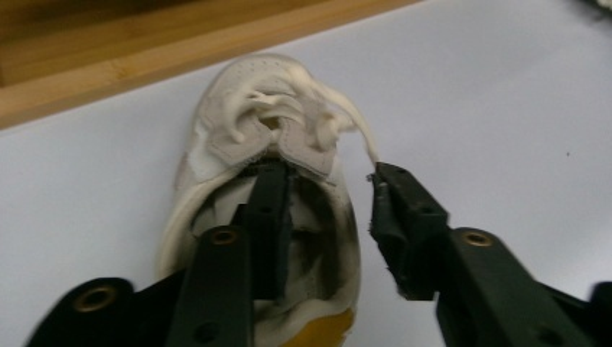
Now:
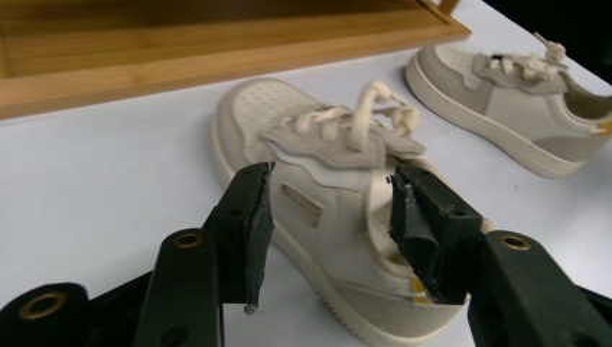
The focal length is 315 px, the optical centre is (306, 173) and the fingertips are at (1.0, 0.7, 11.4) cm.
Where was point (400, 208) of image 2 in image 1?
[376, 206]
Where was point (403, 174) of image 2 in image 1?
[381, 172]
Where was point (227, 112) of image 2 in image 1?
[203, 102]
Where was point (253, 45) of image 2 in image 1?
[248, 18]
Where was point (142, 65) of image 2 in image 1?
[127, 58]
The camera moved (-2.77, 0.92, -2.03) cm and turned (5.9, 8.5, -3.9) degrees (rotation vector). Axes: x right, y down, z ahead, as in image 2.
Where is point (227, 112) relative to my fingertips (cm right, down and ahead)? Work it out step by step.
Same point in image 1: (203, 102)
Lens distortion: small
Corrected for the turn = (203, 102) rotated by (-5.9, -8.5, 3.9) degrees = (155, 124)
Parallax in x = 155 − 227 = -72 px
Pixels from centre = 155 − 306 = -151 px
Depth = (focal length × move right − pixels from centre × move ahead) / parallax = (315 × (-2.77) − (-151) × (-2.03)) / (-72) = (-872.55 − 306.53) / (-72) = -1179.08 / (-72) = 16.4 cm
Right of the camera = (x − centre x) × depth / focal length = (227 − 306) × 16.4 / 315 = -4.1 cm
Down from the camera = (y − centre y) × depth / focal length = (112 − 173) × 16.4 / 315 = -3.2 cm
Offset = (right, down, depth) − fingertips = (-4.1, -3.2, 16.4) − (1.0, 0.7, 11.4) = (-5.1, -3.9, 5.0) cm
Would the fingertips close on that exact spot? no
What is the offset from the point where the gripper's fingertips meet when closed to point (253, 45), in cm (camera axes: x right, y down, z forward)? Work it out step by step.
Same point in image 1: (248, 18)
Lens distortion: small
Corrected for the turn = (248, 18) rotated by (-5.9, -8.5, 3.9) degrees = (211, 47)
Parallax in x = 211 − 253 = -42 px
Pixels from centre = 211 − 306 = -95 px
Depth = (focal length × move right − pixels from centre × move ahead) / parallax = (315 × (-2.77) − (-95) × (-2.03)) / (-42) = (-872.55 − 192.85) / (-42) = -1065.4 / (-42) = 25.4 cm
Right of the camera = (x − centre x) × depth / focal length = (253 − 306) × 25.4 / 315 = -4.3 cm
Down from the camera = (y − centre y) × depth / focal length = (45 − 173) × 25.4 / 315 = -10.3 cm
Offset = (right, down, depth) − fingertips = (-4.3, -10.3, 25.4) − (1.0, 0.7, 11.4) = (-5.3, -11.0, 14.0) cm
Would the fingertips close on that exact spot? no
